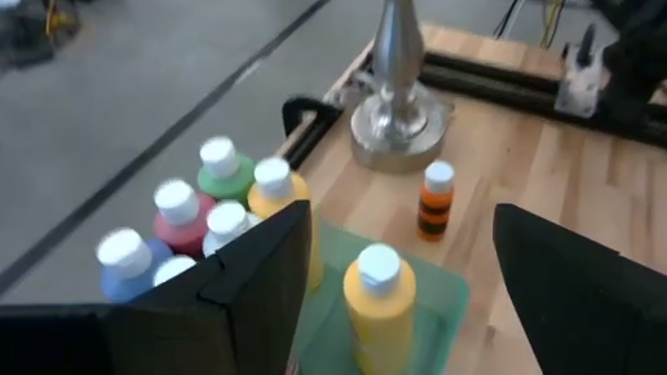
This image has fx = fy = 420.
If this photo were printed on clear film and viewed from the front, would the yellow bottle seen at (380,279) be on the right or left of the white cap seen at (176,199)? right
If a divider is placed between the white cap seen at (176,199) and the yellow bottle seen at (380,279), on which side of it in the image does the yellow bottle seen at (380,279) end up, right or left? right
